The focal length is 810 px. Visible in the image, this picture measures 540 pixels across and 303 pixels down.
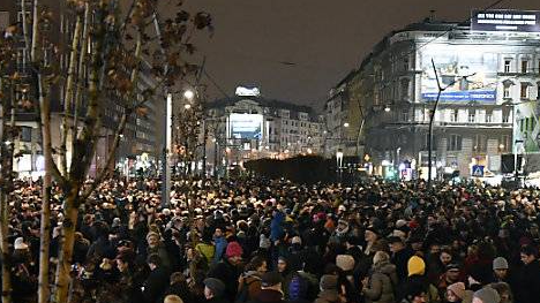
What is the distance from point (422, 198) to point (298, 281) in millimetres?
24416

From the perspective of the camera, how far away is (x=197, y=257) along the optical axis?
15800 mm

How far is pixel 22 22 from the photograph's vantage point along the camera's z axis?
15.7 feet

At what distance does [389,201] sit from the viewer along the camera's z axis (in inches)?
1204

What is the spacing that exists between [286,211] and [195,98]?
13.2m

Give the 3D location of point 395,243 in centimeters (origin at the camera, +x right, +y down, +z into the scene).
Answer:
(209, 155, 1358)

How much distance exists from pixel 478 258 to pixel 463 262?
390 millimetres

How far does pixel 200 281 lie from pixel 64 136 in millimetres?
9995

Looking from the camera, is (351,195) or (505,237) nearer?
(505,237)

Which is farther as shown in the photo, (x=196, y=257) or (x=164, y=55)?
(x=196, y=257)

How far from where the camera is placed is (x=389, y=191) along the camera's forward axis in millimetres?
40203

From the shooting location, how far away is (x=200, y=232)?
19.6 m

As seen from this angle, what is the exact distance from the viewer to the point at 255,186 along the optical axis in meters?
48.7

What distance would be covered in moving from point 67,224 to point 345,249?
10090 millimetres

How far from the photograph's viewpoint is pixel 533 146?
4794cm

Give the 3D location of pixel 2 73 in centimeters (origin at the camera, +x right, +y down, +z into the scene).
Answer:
(-150, -44, 455)

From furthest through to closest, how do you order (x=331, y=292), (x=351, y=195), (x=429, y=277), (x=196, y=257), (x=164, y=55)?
1. (x=351, y=195)
2. (x=196, y=257)
3. (x=429, y=277)
4. (x=331, y=292)
5. (x=164, y=55)

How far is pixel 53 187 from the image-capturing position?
444 cm

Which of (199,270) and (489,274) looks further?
(199,270)

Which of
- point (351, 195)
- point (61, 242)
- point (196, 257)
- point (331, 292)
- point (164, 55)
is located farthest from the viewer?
point (351, 195)

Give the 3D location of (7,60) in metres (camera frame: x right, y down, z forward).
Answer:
(-1.49, -0.51, 4.61)

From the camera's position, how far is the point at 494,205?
28630mm

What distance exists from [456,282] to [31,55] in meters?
6.73
